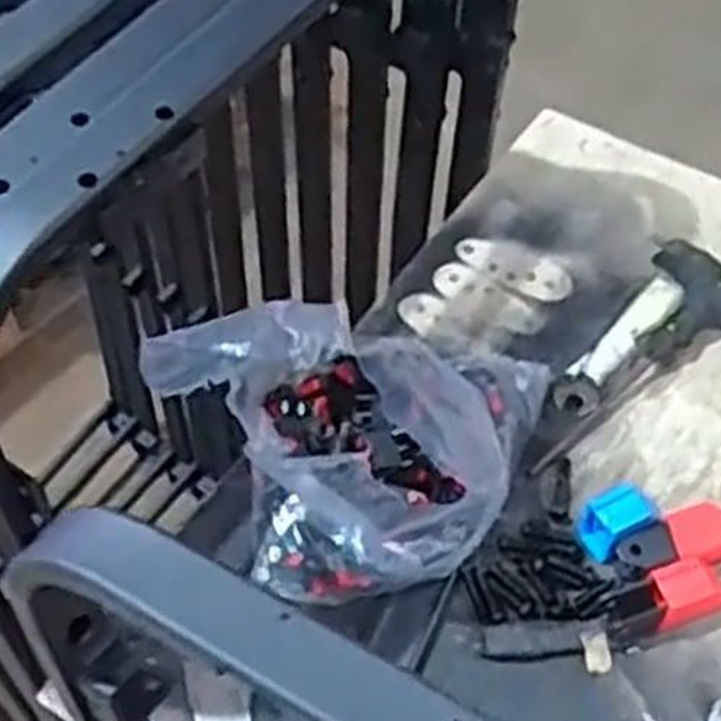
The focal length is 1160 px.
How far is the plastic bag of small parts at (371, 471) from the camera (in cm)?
71.3
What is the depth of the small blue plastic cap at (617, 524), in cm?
73.4
